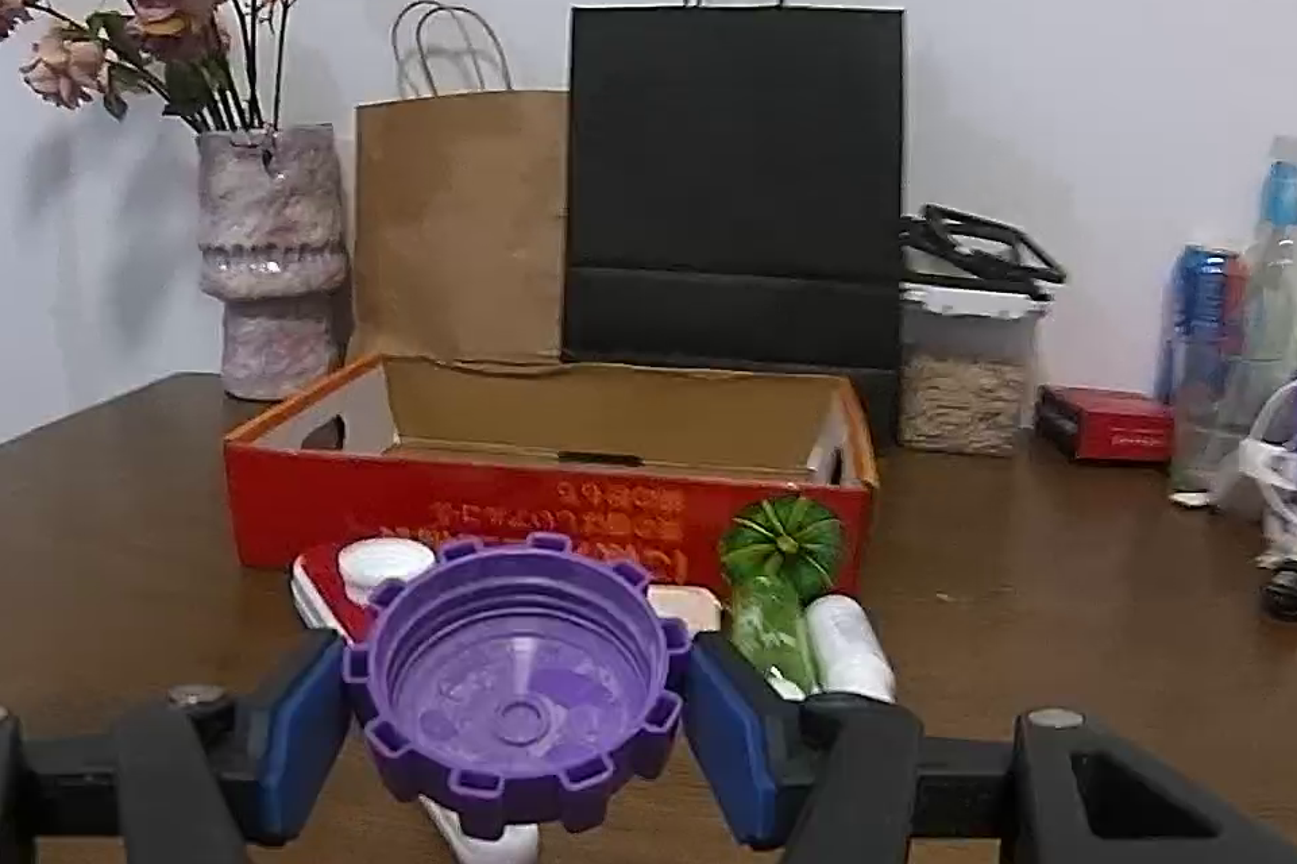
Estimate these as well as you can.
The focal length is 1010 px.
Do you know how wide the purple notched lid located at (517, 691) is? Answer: 4.5 cm
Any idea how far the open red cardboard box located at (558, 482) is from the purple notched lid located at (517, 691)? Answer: 32.9 cm
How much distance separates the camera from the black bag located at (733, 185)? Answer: 69.8 cm
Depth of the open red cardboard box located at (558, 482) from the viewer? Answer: 46.5 cm
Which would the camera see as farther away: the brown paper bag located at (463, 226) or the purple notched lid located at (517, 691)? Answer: the brown paper bag
